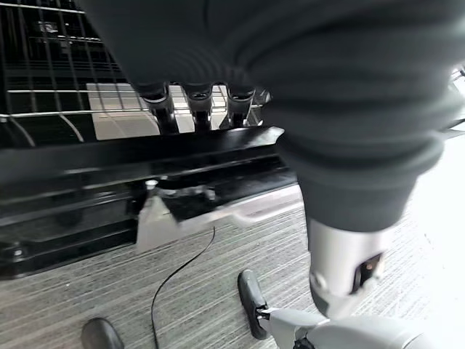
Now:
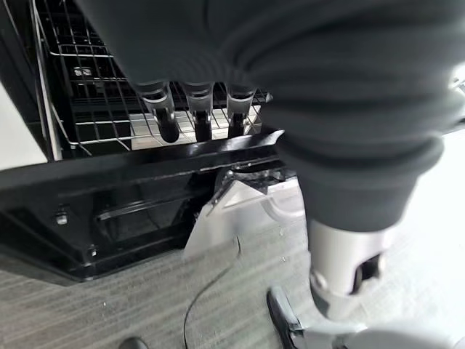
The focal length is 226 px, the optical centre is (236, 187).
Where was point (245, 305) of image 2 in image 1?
[216, 287]
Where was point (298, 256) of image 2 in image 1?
[273, 241]
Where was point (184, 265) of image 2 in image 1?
[155, 248]
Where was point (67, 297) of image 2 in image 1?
[27, 277]
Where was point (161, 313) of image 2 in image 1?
[129, 295]
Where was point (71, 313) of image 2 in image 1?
[31, 294]
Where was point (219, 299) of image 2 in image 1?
[190, 281]
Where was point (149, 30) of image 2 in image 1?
on the gripper
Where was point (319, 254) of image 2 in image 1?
on the gripper
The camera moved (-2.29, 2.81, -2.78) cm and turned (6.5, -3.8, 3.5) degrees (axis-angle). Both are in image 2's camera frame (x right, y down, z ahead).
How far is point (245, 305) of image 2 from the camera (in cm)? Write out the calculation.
Same point in image 1: (216, 287)
Lens distortion: small
Without the rotation = (216, 287) rotated by (-6.5, 3.8, -3.5) degrees = (238, 320)
Shift in y = 320 - 305 = 15 px
Pixels from centre = 320 - 187 = 133 px
Depth = (focal length * move down - pixels from centre * move ahead) / shift = (226 * 2.81 - 133 * (-2.78)) / 15 = (635.06 - (-369.74)) / 15 = 1004.8 / 15 = 67.0 cm
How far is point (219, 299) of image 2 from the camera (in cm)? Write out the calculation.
Same point in image 1: (190, 281)
Lens distortion: small
Without the rotation = (190, 281) rotated by (-6.5, 3.8, -3.5) degrees = (210, 314)
Shift in y = 314 - 299 = 15 px
Pixels from centre = 314 - 187 = 127 px
Depth = (focal length * move down - pixels from centre * move ahead) / shift = (226 * 2.81 - 127 * (-2.78)) / 15 = (635.06 - (-353.06)) / 15 = 988.12 / 15 = 65.9 cm
